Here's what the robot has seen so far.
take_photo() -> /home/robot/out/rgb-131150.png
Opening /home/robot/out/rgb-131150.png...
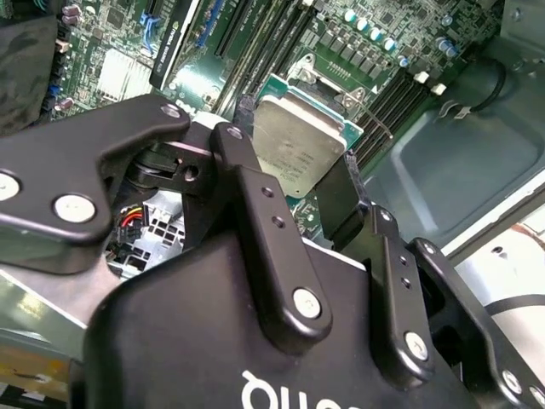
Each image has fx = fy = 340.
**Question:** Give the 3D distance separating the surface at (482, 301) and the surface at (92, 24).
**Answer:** 47.6 centimetres

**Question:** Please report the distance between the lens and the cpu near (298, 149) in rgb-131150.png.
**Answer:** 15.0 centimetres

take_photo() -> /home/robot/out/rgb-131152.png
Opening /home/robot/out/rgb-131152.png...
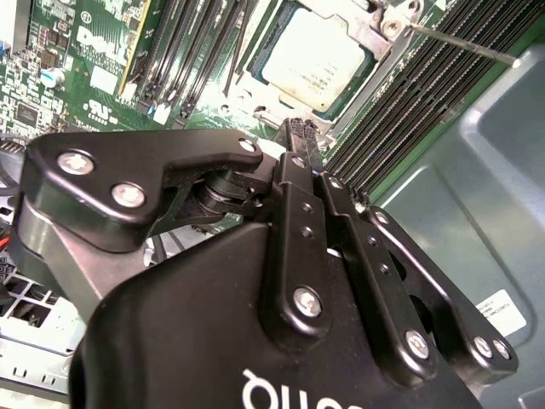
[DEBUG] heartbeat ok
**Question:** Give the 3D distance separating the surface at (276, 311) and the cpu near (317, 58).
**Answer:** 14.4 centimetres

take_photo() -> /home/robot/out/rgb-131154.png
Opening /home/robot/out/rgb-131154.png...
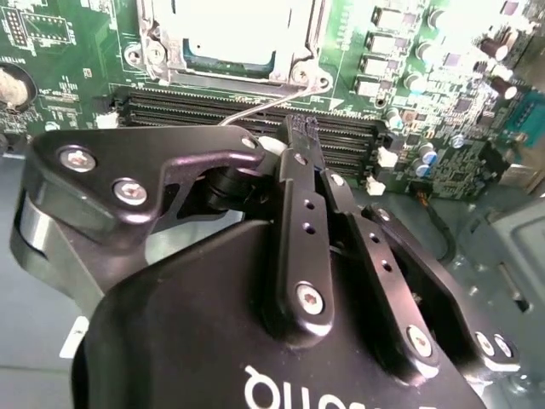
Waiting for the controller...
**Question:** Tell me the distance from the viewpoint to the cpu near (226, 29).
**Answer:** 14.8 centimetres

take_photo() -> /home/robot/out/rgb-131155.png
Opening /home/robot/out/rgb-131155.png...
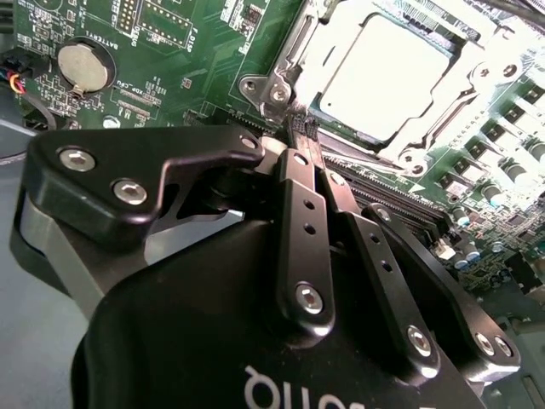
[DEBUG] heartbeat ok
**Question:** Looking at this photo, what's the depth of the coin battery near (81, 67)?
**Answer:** 13.9 centimetres

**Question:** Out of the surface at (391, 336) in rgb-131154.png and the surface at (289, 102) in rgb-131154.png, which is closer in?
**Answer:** The surface at (391, 336) in rgb-131154.png

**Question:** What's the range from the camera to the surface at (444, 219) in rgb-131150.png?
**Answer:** 23.8 centimetres

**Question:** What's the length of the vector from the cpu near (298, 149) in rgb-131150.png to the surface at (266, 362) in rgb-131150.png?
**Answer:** 10.4 centimetres

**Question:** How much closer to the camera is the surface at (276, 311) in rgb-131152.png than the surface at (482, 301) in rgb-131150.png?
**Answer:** 31.1 centimetres

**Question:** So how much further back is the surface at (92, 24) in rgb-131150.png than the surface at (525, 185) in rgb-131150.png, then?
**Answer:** 9.3 centimetres

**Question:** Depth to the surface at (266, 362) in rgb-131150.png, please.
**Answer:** 6.1 centimetres

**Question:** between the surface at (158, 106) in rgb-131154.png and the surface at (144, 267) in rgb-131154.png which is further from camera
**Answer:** The surface at (158, 106) in rgb-131154.png

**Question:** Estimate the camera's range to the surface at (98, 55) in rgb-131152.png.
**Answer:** 18.1 centimetres

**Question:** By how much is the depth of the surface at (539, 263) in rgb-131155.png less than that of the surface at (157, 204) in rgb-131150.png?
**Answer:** 20.4 centimetres

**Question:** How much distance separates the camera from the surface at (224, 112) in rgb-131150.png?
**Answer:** 31.9 centimetres

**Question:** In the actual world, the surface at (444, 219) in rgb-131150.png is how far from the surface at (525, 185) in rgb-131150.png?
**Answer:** 6.0 centimetres

